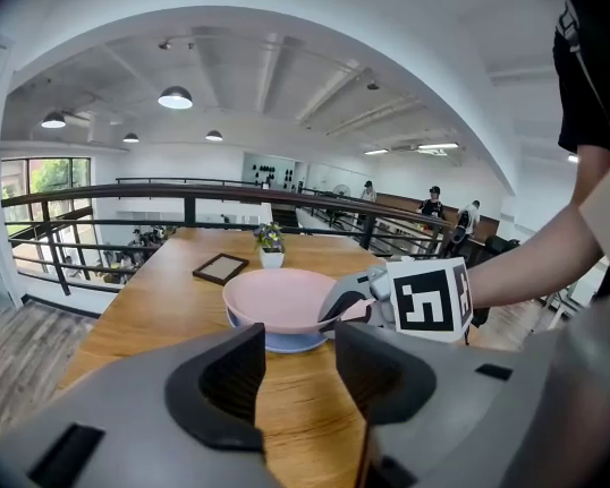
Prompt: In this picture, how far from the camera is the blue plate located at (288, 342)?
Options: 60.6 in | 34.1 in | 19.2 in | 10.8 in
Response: 10.8 in

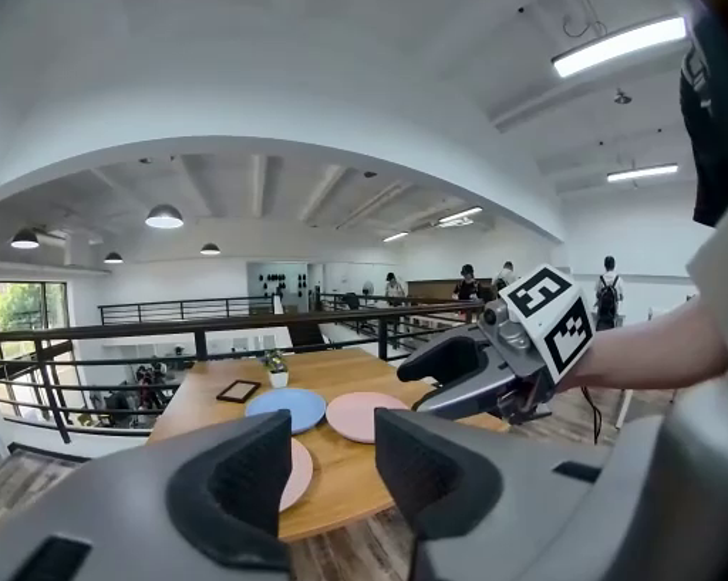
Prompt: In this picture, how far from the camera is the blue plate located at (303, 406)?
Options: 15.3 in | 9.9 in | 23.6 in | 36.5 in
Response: 23.6 in

